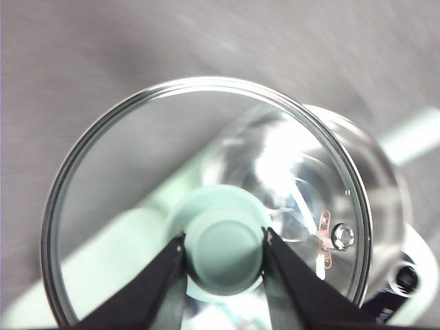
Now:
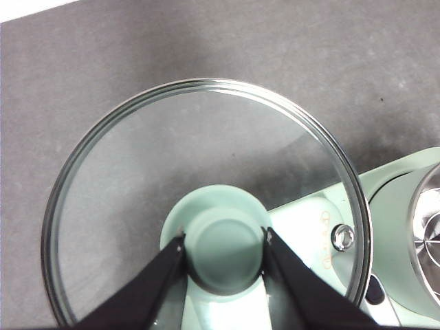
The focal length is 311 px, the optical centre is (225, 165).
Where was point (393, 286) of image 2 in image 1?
hidden
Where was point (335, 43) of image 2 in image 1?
[152, 24]
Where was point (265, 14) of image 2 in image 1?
[67, 14]
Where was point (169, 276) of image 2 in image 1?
on the gripper
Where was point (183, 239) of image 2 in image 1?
on the gripper
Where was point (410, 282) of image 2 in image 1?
hidden
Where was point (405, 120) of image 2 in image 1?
hidden
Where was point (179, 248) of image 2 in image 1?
on the gripper
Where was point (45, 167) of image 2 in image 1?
out of view
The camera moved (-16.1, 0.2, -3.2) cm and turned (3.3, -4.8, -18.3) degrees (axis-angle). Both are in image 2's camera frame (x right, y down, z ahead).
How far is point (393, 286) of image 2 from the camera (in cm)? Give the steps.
In image 1: hidden, so can't triangulate
Depth by eye ≈ 30.6 cm
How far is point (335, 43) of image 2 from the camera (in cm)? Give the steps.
In image 1: (152, 24)
Lens distortion: small
Corrected for the turn = (152, 24) rotated by (-3.3, 4.8, 18.3) degrees = (223, 35)
Shift in x = 223 − 335 = -112 px
Pixels from centre = 223 − 225 = -2 px
Depth = (focal length × move right − pixels from centre × move ahead) / shift = (311 × (-16.1) − (-2) × (-3.2)) / (-112) = (-5007.1 − 6.4) / (-112) = -5013.5 / (-112) = 44.8 cm
